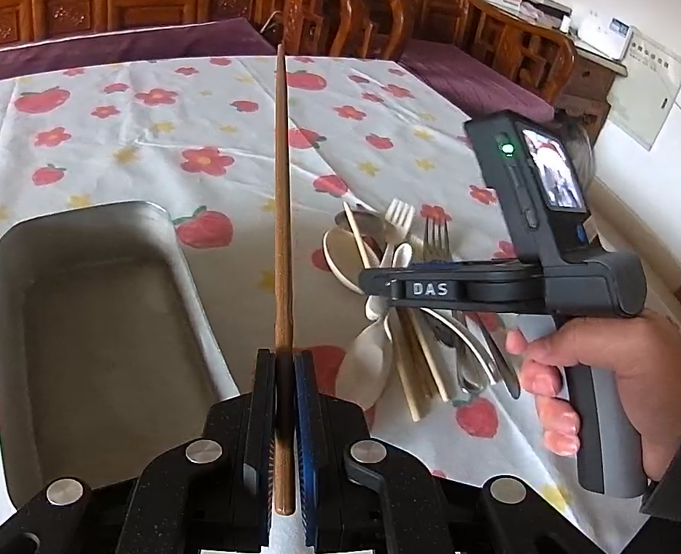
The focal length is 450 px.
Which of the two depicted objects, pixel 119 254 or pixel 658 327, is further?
pixel 119 254

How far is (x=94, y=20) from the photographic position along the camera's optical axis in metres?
0.963

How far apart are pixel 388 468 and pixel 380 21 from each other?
1077 millimetres

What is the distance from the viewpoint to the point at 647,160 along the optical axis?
1.503 metres

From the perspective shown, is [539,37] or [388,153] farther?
[539,37]

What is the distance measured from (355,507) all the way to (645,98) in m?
1.985

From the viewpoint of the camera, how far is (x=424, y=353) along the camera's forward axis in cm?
32.3

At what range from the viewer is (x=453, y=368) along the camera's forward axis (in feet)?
1.050

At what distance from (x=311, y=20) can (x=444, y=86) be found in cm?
35.9

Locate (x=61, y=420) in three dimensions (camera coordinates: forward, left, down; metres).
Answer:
(0.219, 0.161, 0.088)

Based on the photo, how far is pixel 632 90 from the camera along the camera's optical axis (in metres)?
1.451

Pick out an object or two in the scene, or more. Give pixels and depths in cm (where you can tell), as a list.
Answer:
- metal tray [99,332]: 26.7 cm
- dark wooden chopstick [281,208]

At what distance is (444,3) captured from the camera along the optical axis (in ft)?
4.684

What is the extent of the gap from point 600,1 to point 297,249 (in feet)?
6.399

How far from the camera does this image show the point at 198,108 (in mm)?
508

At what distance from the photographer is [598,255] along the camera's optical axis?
196 mm

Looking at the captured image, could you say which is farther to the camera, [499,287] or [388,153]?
[388,153]

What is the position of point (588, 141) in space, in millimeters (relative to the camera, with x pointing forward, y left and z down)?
(1645, -1077, -552)
